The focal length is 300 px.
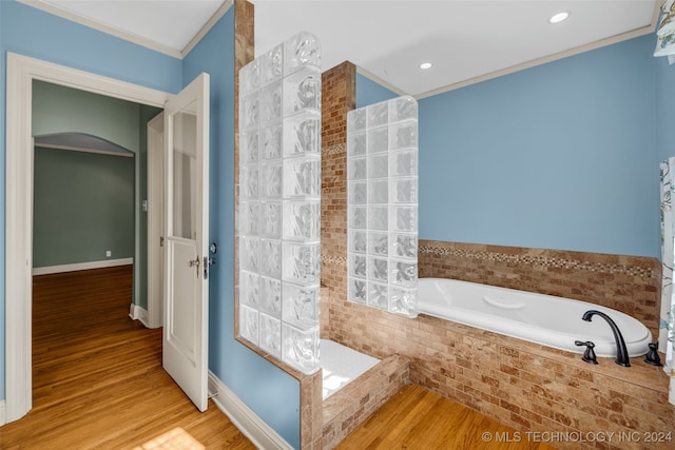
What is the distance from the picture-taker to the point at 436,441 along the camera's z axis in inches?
64.9

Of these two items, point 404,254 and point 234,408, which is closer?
point 234,408

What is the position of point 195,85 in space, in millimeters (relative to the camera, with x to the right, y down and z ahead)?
(-886, -869, 1855)

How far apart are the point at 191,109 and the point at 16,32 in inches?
40.7

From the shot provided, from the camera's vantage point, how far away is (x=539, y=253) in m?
2.73

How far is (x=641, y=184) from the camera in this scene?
2273 mm

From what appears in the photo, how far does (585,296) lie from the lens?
2.46 meters

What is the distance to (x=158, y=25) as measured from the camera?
6.77ft

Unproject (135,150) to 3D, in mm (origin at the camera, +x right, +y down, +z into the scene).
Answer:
(-2203, -817, 3242)

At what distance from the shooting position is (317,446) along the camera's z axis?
4.83 feet

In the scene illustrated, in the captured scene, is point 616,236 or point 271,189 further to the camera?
point 616,236

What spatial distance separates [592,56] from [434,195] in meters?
1.77

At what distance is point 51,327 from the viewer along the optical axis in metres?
3.14

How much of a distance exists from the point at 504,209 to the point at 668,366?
1.85m

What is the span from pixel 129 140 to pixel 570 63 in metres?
4.32

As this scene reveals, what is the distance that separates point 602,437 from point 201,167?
258 cm

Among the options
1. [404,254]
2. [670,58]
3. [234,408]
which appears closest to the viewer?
[670,58]

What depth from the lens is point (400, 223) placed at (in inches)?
86.8

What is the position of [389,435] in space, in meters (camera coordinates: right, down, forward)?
(0.30, 1.20, 1.70)

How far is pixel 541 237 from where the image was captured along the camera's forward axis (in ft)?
8.98

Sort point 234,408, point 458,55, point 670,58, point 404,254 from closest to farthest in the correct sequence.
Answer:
1. point 670,58
2. point 234,408
3. point 404,254
4. point 458,55

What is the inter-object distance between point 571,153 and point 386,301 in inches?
81.5

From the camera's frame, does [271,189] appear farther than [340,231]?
No
